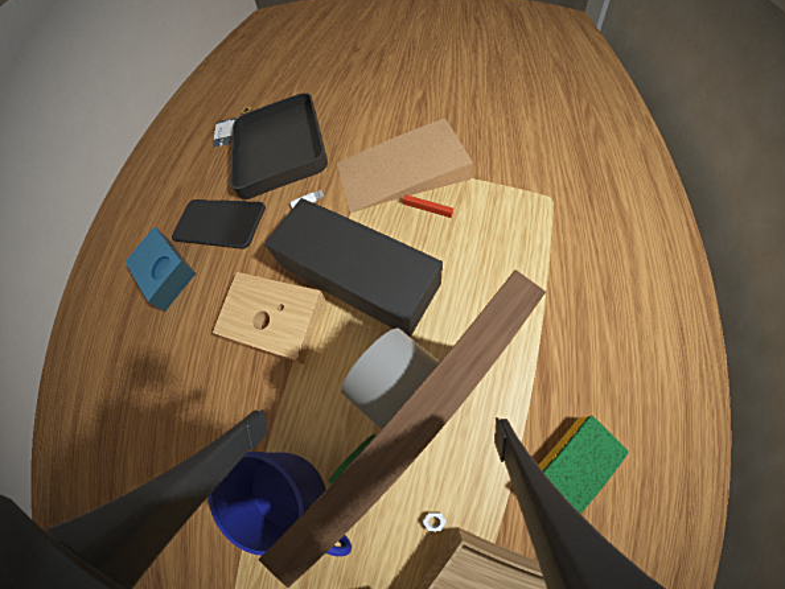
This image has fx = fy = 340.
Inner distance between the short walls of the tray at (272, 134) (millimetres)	189
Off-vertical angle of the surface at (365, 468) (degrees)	90
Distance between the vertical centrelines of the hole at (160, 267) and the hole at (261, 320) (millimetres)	183
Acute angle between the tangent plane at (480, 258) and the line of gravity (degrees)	90
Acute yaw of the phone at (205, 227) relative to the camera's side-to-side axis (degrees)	11
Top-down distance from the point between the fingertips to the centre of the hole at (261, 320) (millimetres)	197
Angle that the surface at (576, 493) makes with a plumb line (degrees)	90
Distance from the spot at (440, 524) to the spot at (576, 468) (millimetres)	142
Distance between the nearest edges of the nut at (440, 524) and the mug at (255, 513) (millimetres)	72
